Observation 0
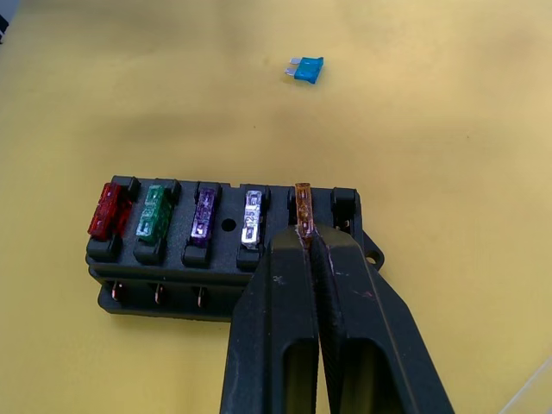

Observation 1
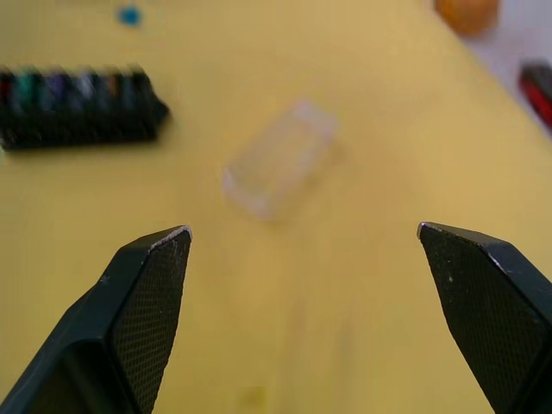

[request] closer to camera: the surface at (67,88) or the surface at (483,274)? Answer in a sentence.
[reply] Pretty sure it's the surface at (483,274).
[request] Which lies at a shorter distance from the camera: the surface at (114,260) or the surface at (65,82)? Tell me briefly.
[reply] The surface at (114,260).
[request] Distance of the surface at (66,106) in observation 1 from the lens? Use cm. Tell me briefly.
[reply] 20.0 cm or so.
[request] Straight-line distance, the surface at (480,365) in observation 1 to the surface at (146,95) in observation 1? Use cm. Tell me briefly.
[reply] Roughly 21.9 cm in a straight line.
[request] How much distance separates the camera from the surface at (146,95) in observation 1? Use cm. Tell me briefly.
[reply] Maybe 21.5 cm.
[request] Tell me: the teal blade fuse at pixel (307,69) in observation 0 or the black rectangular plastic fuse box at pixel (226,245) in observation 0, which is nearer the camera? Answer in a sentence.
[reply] The nearer one is the black rectangular plastic fuse box.
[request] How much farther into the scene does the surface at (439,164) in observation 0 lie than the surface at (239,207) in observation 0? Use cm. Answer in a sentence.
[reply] The surface at (439,164) in observation 0 sits 3.2 cm further back.
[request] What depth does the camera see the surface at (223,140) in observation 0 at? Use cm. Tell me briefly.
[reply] Depth: 16.0 cm.
